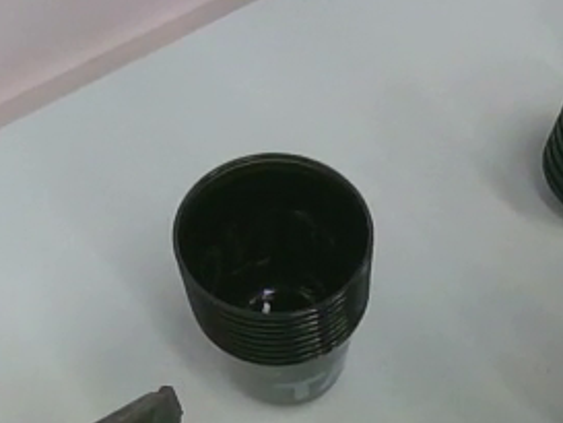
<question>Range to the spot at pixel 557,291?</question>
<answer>50.2 cm</answer>
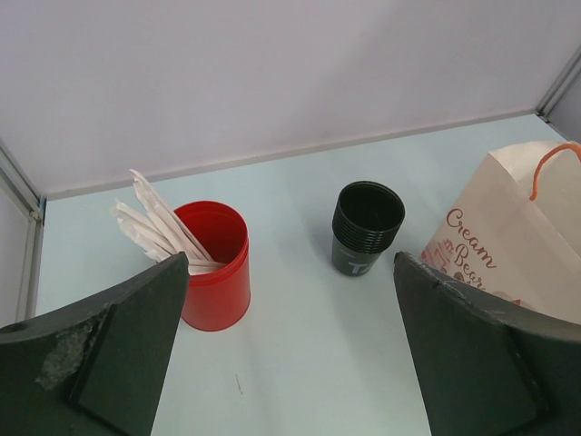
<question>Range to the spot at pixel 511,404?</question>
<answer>7.1 cm</answer>
